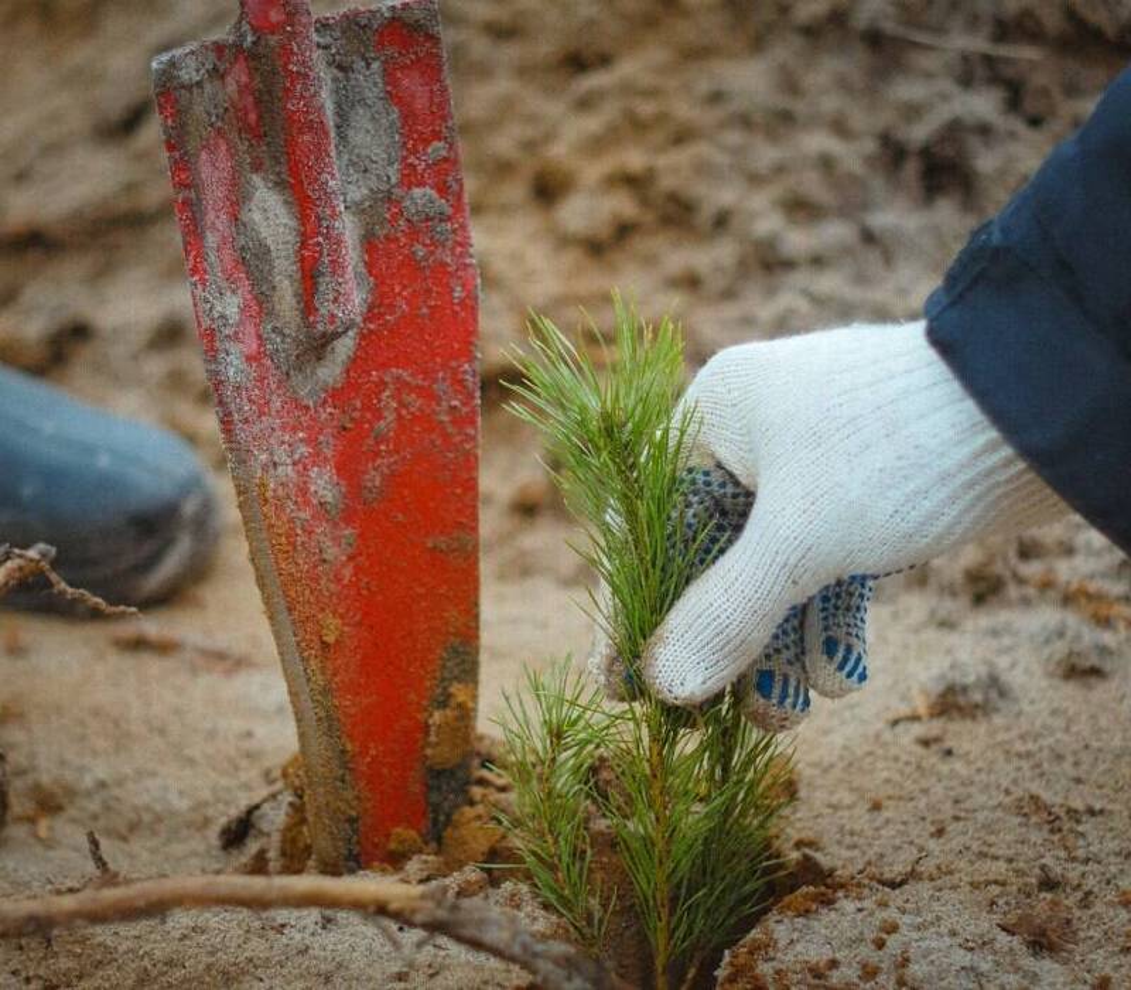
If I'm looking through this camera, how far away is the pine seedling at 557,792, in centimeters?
About 58 centimeters from the camera.
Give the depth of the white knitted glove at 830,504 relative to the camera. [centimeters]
I'd say 53 centimeters.
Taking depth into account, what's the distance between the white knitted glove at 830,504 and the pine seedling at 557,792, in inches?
Just about 5 inches.
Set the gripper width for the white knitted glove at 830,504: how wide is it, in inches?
Something like 3 inches.
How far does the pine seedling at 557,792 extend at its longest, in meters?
close to 0.09 meters
